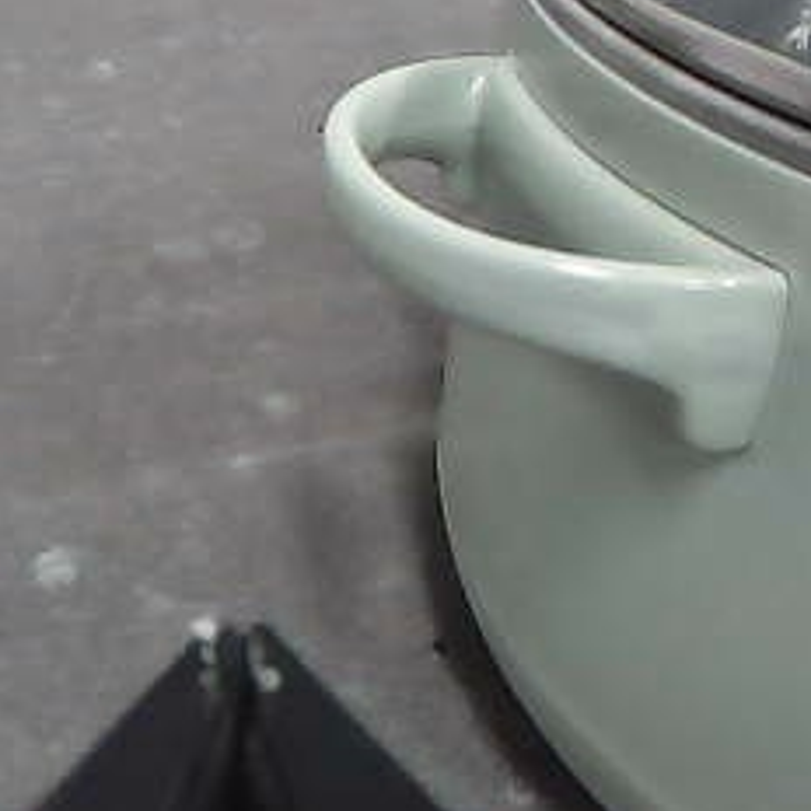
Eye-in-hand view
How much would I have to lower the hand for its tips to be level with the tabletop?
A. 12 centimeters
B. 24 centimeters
A
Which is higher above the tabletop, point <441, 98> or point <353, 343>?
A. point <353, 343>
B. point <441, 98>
B
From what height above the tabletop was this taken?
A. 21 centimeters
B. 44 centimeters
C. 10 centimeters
A
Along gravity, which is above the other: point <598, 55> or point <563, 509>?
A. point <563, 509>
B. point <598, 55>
B
